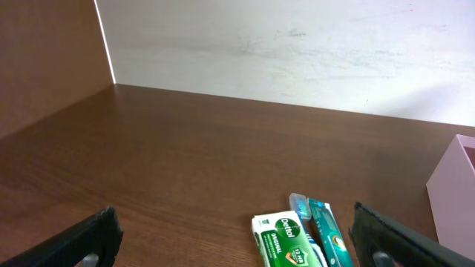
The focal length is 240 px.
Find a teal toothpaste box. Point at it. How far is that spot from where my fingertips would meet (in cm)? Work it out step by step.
Where the fingertips would meet: at (236, 219), depth: about 9.5 cm
Teal toothpaste box: at (337, 254), depth: about 24.7 cm
Ahead = object depth - fingertip depth = 24.7 - 9.5 = 15.2 cm
Right of the fingertips: about 10.3 cm
Down from the fingertips: about 9.1 cm
Distance = sqrt(ahead^2 + right^2 + down^2) = sqrt(15.2^2 + 10.3^2 + 9.1^2) = 20.5 cm
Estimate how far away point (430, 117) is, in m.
0.552
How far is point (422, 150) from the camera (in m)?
0.448
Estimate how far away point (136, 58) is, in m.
0.707
